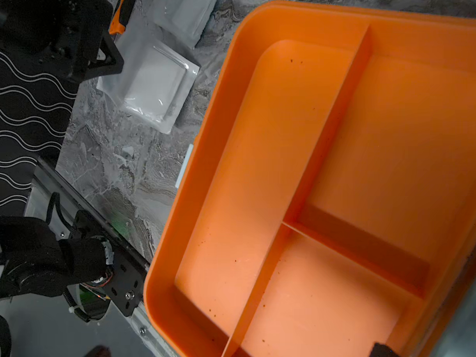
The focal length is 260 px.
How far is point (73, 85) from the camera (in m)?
0.546
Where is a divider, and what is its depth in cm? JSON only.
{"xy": [363, 53], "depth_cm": 14.2}
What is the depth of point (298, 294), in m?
0.165
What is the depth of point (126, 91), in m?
0.421
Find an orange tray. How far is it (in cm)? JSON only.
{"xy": [376, 119], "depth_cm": 14.6}
